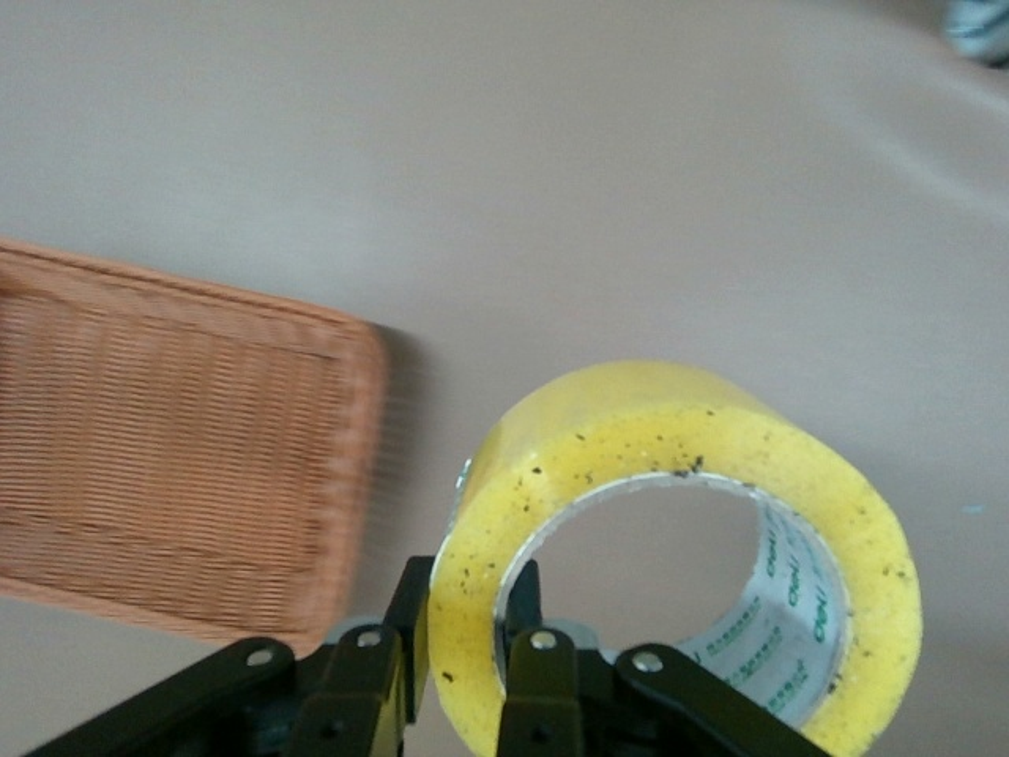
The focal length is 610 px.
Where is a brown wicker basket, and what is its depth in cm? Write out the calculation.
Position in the image: (191, 421)
Opposite edges: (131, 622), (203, 282)
Size in pixels = √((203 − 131)² + (622 − 282)²) = 348 px
Real size ≈ 24.5 cm
Distance from the camera = focal length × real size / size in pixels = 610 × 24.5 / 348 = 42.9 cm
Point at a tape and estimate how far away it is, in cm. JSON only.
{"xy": [817, 642], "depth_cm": 14.3}
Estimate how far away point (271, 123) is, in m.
0.452
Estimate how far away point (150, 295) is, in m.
0.419
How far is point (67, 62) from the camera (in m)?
0.451
